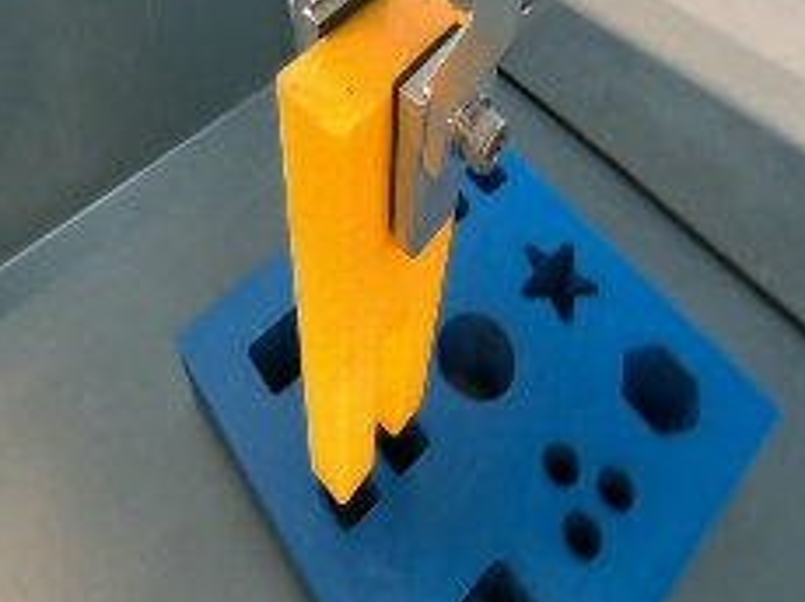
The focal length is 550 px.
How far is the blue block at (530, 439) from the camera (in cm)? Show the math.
Real span ≈ 23.5 cm
Edges: (299, 571), (704, 342)
Span in pixels = sqrt((704 - 299)^2 + (571 - 342)^2) = 465 px
Depth = focal length * real span / span in pixels = 550 * 23.5 / 465 = 27.8 cm
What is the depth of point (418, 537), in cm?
24.9
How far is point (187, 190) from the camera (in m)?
0.41
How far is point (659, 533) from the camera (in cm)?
25.2
